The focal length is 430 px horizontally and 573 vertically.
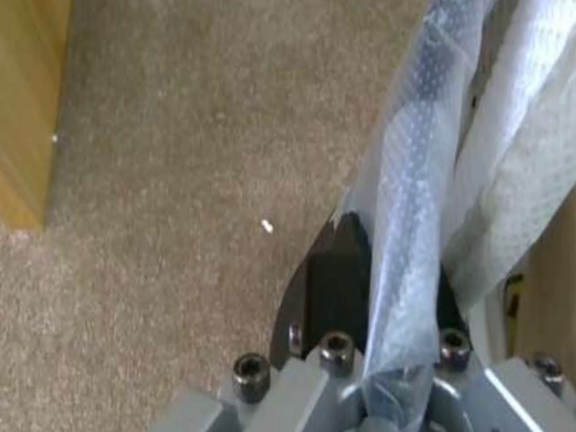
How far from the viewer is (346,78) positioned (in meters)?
0.454

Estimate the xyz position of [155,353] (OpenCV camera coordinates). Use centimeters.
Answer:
(-10.4, 8.2, 34.2)

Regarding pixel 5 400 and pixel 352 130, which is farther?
pixel 352 130

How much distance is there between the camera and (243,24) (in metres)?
0.465

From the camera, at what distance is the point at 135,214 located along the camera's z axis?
1.248ft

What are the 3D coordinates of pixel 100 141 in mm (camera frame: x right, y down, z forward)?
(-168, -50, 402)

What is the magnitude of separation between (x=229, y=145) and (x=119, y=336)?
0.520ft

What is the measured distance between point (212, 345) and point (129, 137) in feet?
0.547

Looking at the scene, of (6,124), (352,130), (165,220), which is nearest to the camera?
(6,124)

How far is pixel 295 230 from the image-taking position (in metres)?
0.388

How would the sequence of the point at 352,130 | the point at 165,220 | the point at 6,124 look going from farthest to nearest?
1. the point at 352,130
2. the point at 165,220
3. the point at 6,124

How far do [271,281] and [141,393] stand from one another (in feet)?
0.394

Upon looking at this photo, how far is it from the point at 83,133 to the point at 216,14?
0.162 m

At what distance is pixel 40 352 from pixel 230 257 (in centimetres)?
15.2

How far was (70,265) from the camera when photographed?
1.184ft

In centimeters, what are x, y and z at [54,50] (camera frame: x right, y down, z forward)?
(-20.9, -11.2, 40.9)

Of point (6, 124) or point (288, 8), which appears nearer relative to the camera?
point (6, 124)

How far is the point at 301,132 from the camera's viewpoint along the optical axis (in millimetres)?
424

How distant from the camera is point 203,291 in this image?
14.24 inches

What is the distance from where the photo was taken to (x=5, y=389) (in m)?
0.325

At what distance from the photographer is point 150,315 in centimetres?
35.1

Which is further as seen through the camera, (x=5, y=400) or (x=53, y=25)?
(x=53, y=25)
